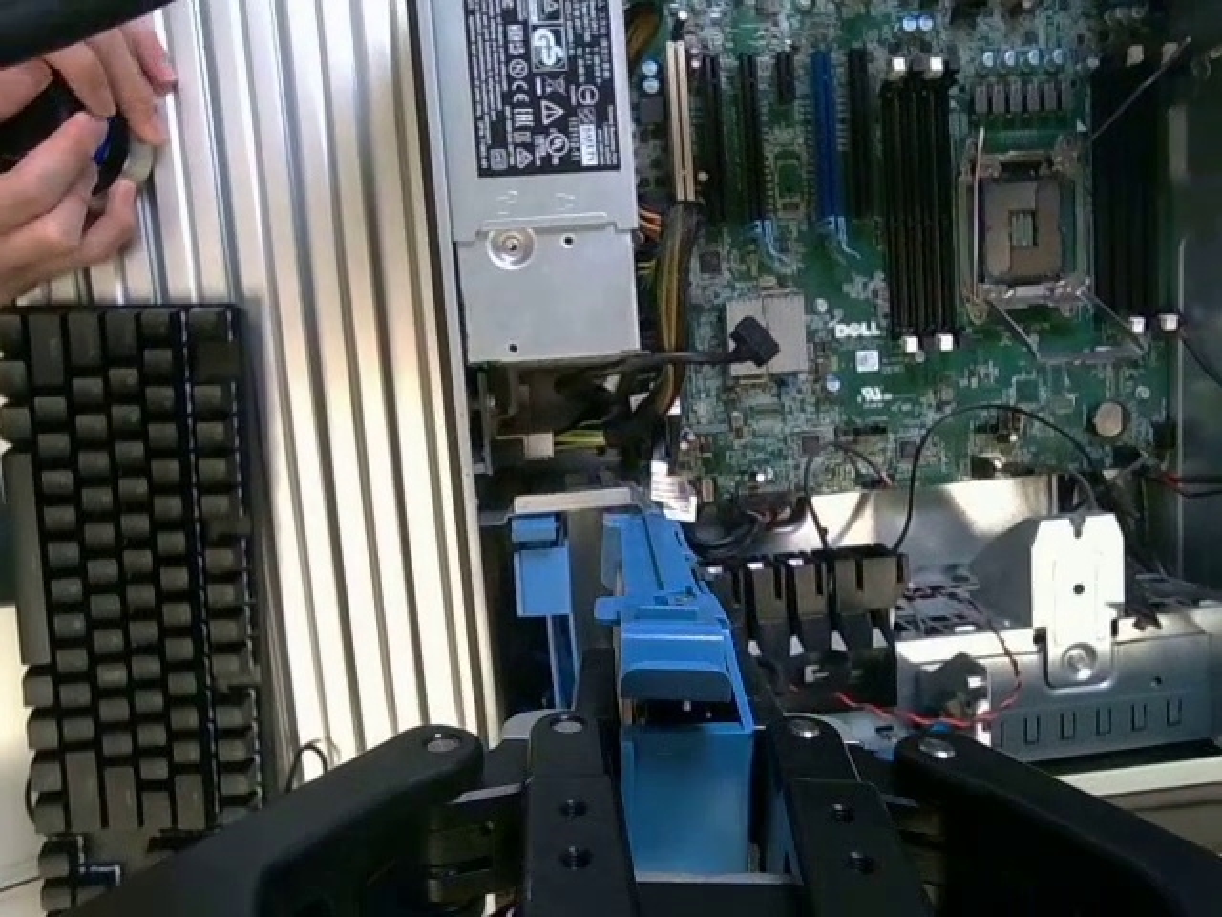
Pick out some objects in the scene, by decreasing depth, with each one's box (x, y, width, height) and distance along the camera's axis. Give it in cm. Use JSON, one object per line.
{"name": "cpu socket", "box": [960, 136, 186, 227], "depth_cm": 43.1}
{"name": "black ram slot", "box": [1092, 59, 71, 258], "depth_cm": 43.0}
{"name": "silver metal bracket", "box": [981, 287, 168, 78], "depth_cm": 42.5}
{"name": "green computer motherboard", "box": [668, 0, 506, 501], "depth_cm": 42.3}
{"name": "black ram slot", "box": [882, 75, 77, 261], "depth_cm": 42.1}
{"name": "black ram slot", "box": [701, 55, 28, 170], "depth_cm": 41.0}
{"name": "black ram slot", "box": [848, 48, 28, 170], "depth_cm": 40.7}
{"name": "black ram slot", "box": [739, 55, 29, 169], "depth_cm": 40.5}
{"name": "black ram slot", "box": [773, 50, 23, 55], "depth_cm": 40.2}
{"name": "black keyboard", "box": [0, 308, 262, 603], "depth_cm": 39.4}
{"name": "silver metal bracket", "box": [972, 514, 153, 174], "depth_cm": 36.8}
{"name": "black cable connector", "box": [729, 317, 52, 50], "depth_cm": 36.1}
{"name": "silver power supply", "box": [435, 0, 205, 363], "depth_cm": 26.5}

